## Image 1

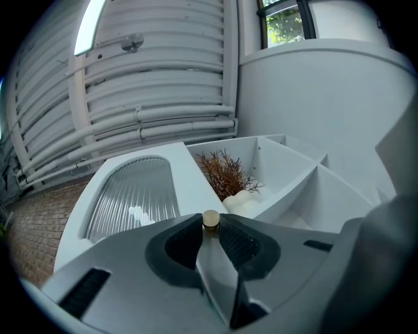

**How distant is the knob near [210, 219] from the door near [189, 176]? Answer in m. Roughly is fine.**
0.10

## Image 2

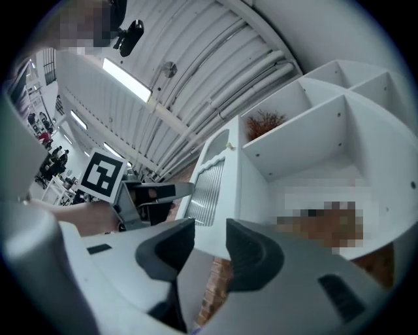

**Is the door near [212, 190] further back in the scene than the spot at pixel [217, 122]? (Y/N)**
N.

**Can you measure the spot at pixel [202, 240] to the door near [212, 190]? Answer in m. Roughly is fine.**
0.15

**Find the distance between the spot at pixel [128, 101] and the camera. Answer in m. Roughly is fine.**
1.51

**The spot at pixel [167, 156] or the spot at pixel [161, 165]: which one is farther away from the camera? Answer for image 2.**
spot at pixel [161, 165]

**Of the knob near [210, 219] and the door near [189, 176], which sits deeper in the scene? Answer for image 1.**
door

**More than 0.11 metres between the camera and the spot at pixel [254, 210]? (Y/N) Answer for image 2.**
Y.

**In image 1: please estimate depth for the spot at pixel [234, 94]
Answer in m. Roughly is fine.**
1.11

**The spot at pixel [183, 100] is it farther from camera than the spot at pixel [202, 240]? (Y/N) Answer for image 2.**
Y.

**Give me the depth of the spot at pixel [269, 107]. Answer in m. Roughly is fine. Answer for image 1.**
0.80

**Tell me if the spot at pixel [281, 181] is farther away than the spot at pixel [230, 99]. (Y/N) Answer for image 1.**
N.

